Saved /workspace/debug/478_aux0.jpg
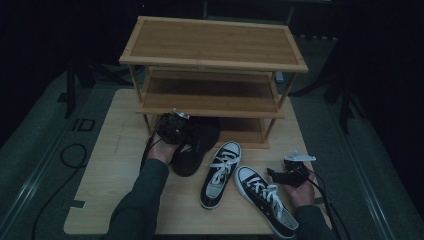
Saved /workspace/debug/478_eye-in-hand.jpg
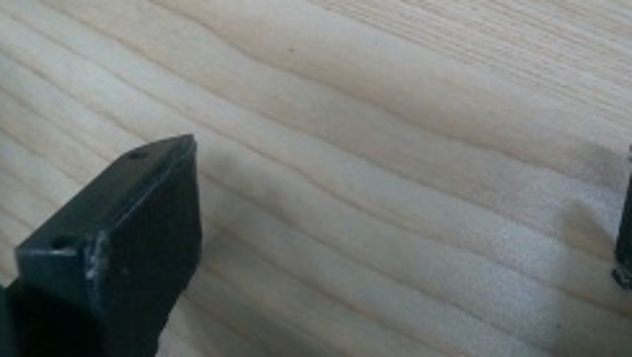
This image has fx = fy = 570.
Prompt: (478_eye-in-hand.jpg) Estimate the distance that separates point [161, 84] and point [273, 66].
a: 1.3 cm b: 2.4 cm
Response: b

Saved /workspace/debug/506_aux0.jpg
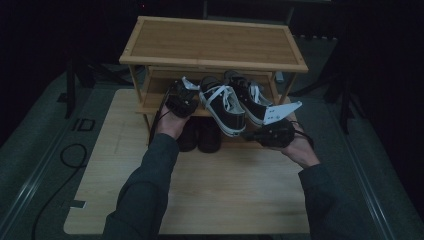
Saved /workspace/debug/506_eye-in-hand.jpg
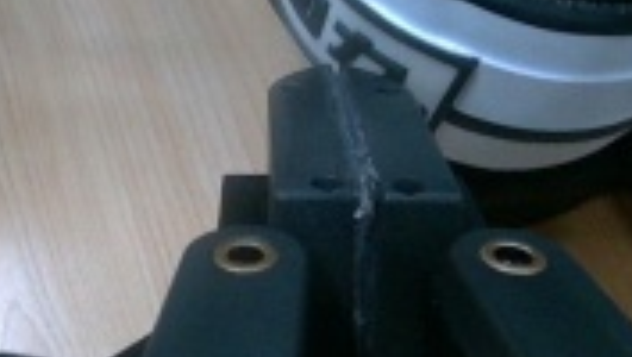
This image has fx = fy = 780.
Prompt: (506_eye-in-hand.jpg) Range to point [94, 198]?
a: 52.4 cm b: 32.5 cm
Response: b

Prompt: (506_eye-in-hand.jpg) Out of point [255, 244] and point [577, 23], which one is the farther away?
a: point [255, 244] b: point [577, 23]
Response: b

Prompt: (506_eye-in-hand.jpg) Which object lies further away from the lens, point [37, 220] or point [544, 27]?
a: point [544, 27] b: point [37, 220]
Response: b

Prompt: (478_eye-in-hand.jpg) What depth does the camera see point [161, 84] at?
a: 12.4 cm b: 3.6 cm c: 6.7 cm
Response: a

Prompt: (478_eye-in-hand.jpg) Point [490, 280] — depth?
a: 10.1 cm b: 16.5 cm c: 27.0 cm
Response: a

